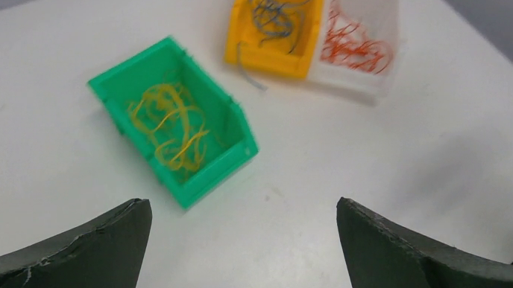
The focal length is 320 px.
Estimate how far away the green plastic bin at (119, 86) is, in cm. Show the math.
Physical size ≈ 18.6 cm
Edges: (129, 59), (227, 176)
Size in the image = √((227 - 129)² + (176 - 59)²) = 153 px
Distance from the camera = focal length · physical size / size in the image = 320 · 18.6 / 153 = 38.9 cm
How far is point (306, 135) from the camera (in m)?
0.460
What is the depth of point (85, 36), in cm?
50.7
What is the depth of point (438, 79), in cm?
51.7
